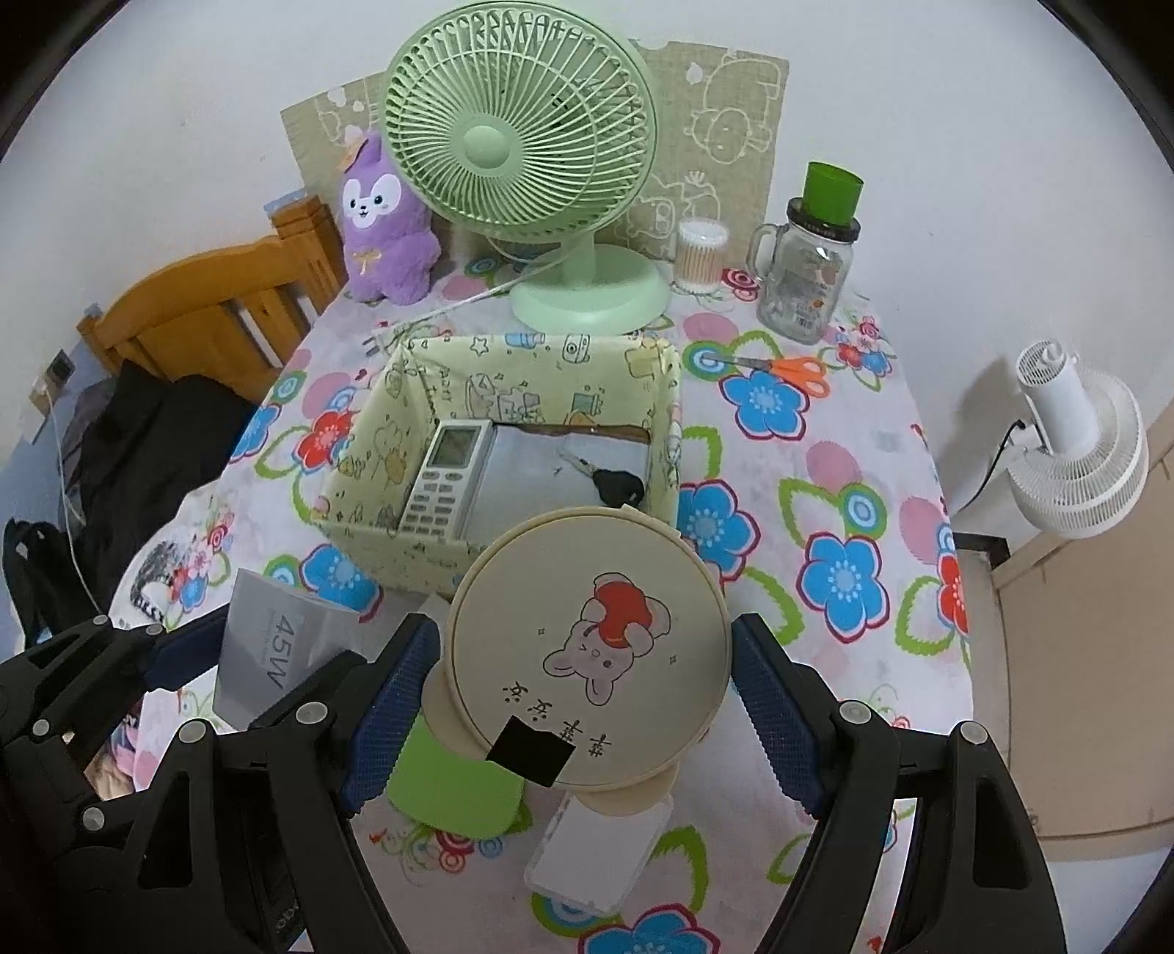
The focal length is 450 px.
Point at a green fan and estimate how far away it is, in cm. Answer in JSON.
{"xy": [519, 117], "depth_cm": 20.8}
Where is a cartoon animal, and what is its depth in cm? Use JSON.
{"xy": [617, 627], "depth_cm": 11.0}
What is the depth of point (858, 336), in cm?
42.8
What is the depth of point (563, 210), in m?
0.282
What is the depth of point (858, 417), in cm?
36.5
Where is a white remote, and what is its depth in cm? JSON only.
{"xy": [442, 494], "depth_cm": 31.0}
